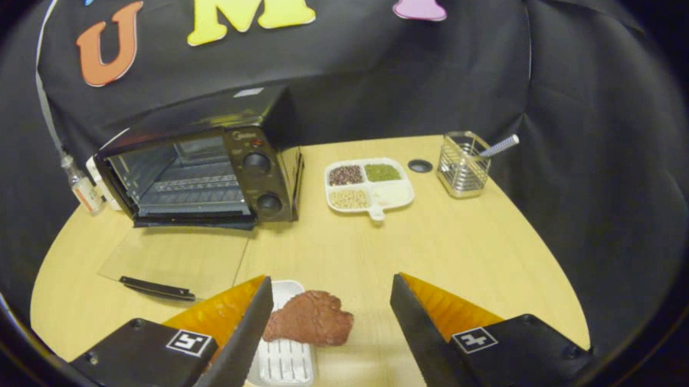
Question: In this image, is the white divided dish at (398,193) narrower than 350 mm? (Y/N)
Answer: Y

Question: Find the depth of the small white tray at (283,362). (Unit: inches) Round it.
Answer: 7 in

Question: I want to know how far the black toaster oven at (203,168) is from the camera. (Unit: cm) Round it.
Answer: 50 cm

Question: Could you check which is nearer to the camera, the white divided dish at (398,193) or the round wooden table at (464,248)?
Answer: the round wooden table

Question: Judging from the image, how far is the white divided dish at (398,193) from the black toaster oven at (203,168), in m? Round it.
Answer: 0.42 m

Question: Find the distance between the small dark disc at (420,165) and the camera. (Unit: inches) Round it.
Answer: 20 in

